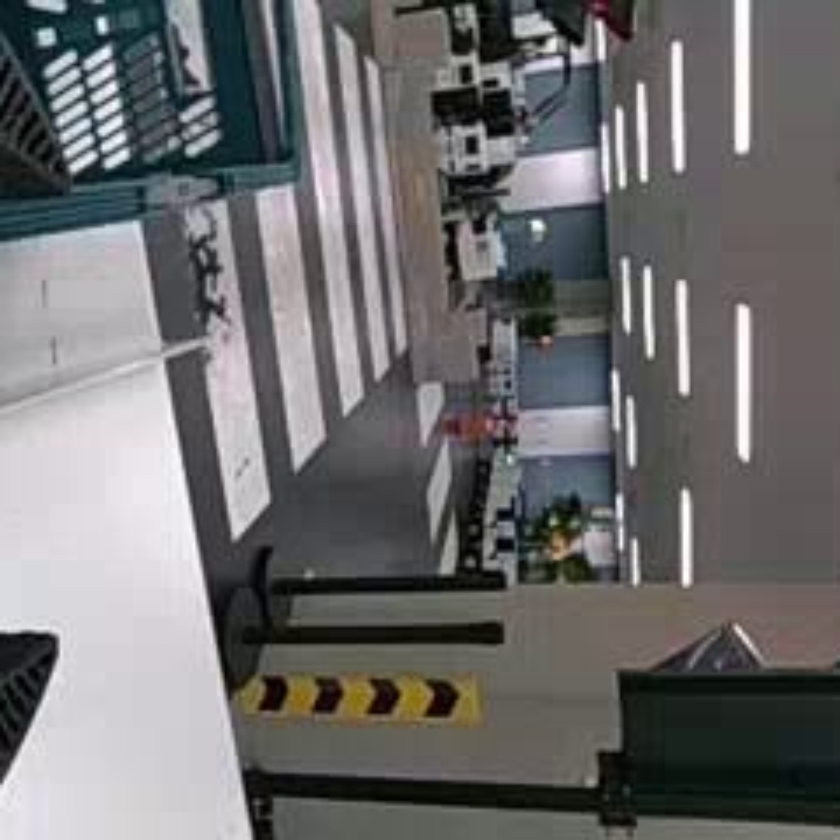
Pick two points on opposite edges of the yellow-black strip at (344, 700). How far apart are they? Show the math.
Real size ≈ 76.6 cm
Endpoints: (246, 700), (477, 700)
Size in the image = 477 - 246 = 231 px
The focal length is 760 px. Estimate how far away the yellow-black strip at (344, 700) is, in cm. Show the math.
Depth = focal length · real size / size in the image = 760 · 76.6 / 231 = 252.0 cm
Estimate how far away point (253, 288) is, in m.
2.930
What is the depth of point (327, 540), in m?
3.696
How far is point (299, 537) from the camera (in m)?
3.298
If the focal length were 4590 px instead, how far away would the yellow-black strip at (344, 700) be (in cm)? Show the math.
Depth = focal length · real size / size in the image = 4590 · 76.6 / 231 = 1522.1 cm
